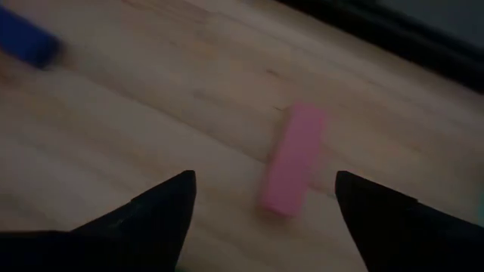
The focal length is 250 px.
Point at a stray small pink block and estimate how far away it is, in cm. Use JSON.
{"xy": [288, 177], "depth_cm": 15.1}
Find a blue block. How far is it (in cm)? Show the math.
Position in the image: (27, 42)
Edge pixels: (14, 56), (31, 24)
Span in pixels = √((31 − 14)² + (56 − 24)²) = 36 px
Real span ≈ 2.4 cm
Depth = focal length × real span / span in pixels = 250 × 2.4 / 36 = 16.7 cm
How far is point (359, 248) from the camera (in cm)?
8.9
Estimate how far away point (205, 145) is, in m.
0.164
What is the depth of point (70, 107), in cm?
16.4
